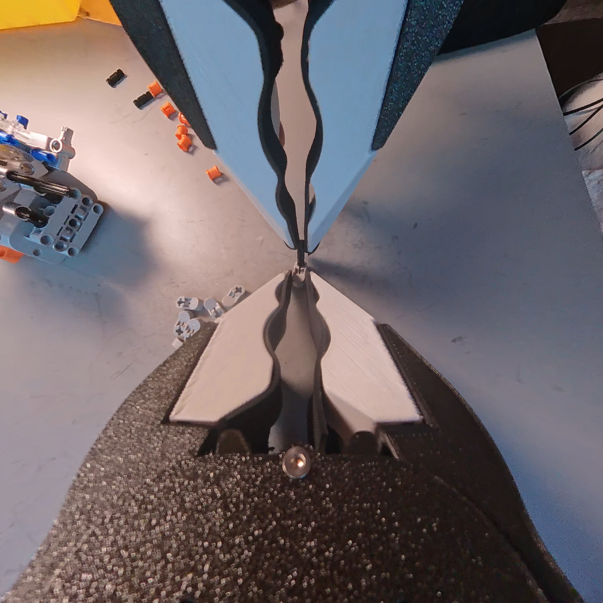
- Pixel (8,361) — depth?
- 15.8 centimeters
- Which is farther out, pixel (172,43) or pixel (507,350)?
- pixel (507,350)
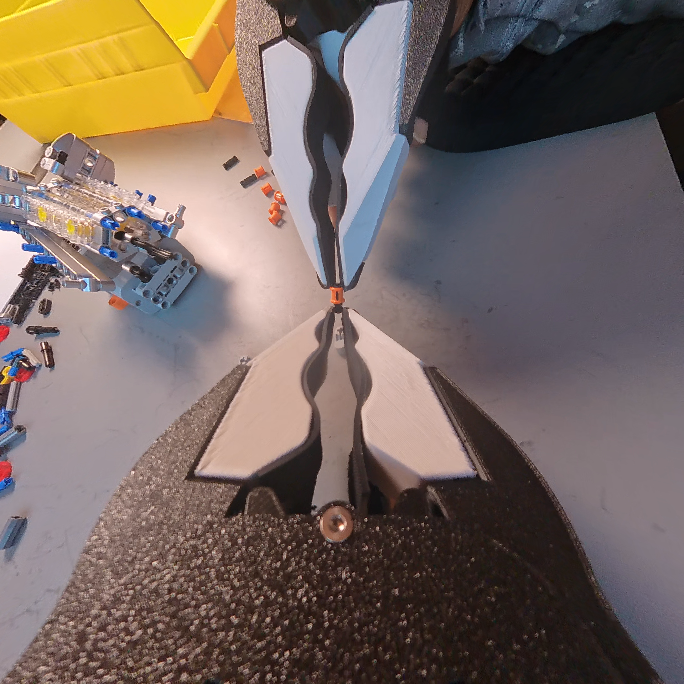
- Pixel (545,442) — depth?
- 13.5 centimeters
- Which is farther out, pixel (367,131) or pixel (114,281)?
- pixel (114,281)
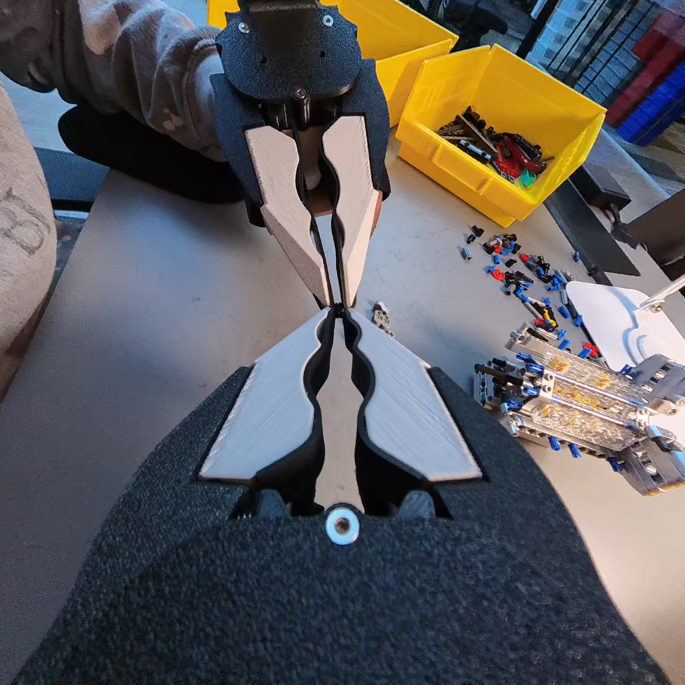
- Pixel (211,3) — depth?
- 32.5 centimeters
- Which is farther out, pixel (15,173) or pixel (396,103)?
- pixel (396,103)
